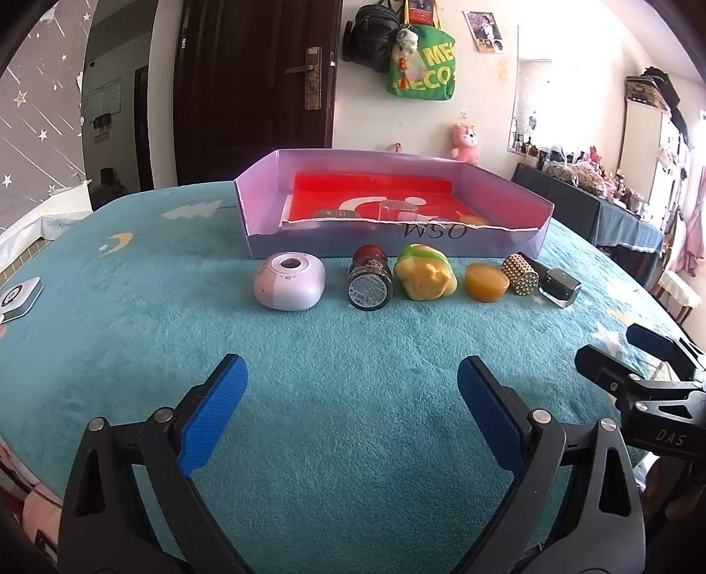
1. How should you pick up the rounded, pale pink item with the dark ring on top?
Grip it gently by its sides, since its smooth, curved shell could slip.
2. From this vantage point, how far off is the teal blanket at (353, 336)? Use centimeters. Reply in plain English.
15.2 cm or so.
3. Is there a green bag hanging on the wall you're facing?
Yes, there is.
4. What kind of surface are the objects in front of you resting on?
They are resting on a soft, teal, fabric-covered surface.
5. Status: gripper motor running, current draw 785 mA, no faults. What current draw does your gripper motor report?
785 mA
